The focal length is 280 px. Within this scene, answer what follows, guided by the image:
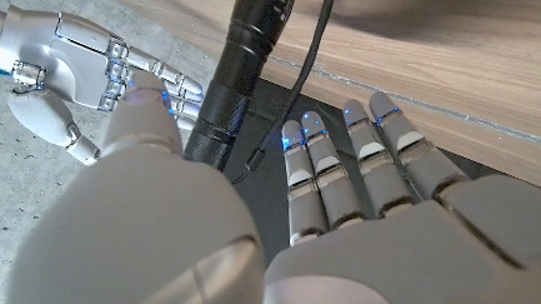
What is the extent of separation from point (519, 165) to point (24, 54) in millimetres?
604

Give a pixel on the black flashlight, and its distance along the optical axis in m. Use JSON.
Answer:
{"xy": [239, 50], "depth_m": 0.175}

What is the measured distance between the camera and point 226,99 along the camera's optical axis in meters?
0.17

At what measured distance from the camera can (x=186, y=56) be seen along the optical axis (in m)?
0.93

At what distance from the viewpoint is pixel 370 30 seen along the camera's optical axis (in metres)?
0.20

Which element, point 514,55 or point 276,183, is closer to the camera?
point 514,55

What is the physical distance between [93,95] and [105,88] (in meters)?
0.01

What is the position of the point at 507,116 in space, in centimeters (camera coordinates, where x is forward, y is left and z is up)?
(21.4, -20.6, 2.8)

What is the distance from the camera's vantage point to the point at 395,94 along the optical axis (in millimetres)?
320

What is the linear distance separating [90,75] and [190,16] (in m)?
0.21

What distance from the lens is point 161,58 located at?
88.6cm

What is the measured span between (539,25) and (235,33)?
156mm

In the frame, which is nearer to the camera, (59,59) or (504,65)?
(504,65)

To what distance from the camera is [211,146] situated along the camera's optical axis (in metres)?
0.18

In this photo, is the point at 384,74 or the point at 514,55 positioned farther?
the point at 384,74

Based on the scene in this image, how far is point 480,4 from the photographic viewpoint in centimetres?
11.9

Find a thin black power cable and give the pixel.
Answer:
(311, 53)

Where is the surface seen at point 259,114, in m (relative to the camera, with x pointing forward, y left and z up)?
(0.862, 0.028, 0.104)

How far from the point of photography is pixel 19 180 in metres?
0.79
